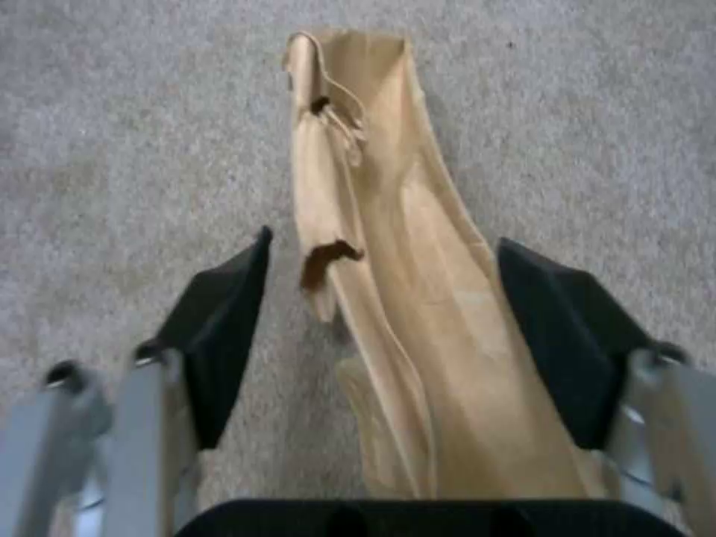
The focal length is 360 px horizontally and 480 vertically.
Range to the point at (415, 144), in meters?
Around 0.172 m
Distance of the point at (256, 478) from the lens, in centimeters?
Around 13.8 cm
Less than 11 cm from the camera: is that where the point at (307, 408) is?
No
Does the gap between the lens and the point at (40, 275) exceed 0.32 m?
No
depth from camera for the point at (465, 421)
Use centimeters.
Around 14.8 cm
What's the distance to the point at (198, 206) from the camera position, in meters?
Around 0.183 m
